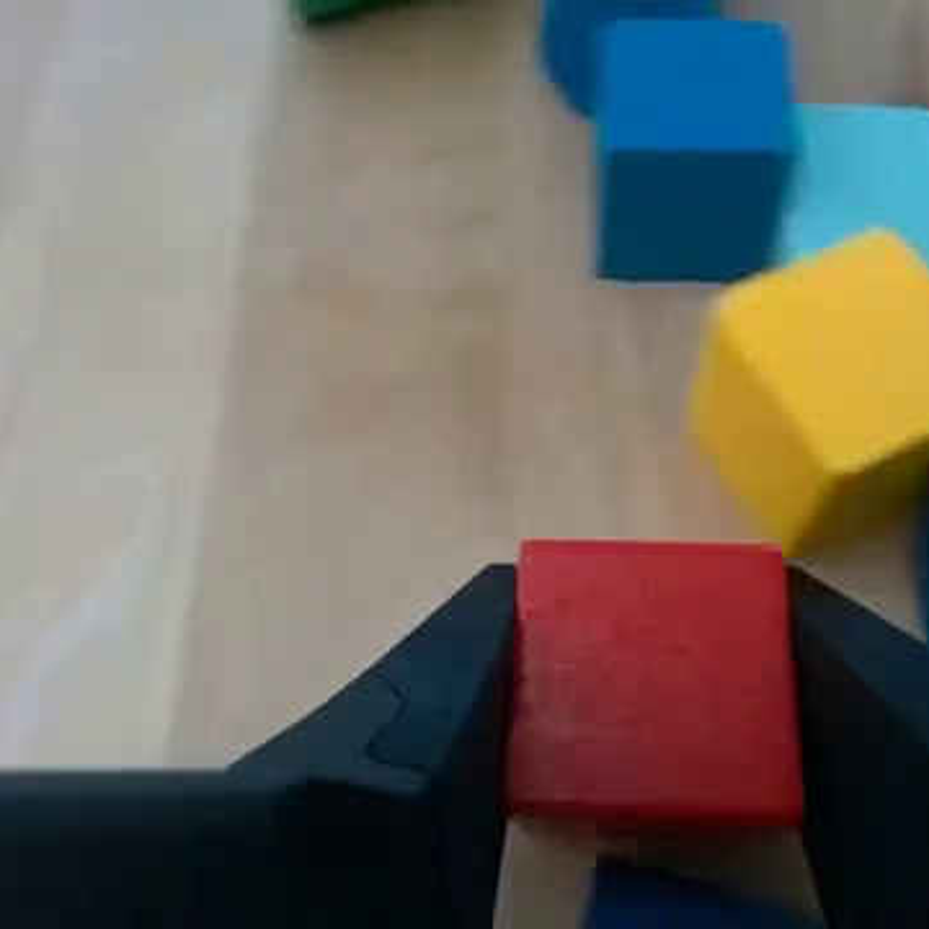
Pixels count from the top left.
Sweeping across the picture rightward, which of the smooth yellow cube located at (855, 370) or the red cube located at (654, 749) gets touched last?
The smooth yellow cube.
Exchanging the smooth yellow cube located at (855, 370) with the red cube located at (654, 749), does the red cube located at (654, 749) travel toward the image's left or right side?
Right.
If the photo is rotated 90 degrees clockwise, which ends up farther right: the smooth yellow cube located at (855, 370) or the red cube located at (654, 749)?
The smooth yellow cube.
